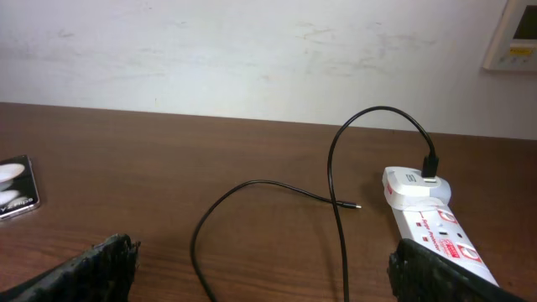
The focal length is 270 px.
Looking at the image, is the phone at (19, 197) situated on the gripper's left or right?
Left
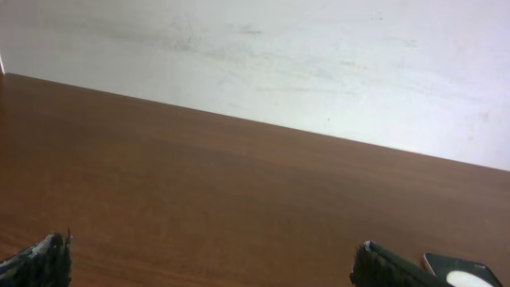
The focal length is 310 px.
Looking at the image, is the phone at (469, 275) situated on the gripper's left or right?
Right
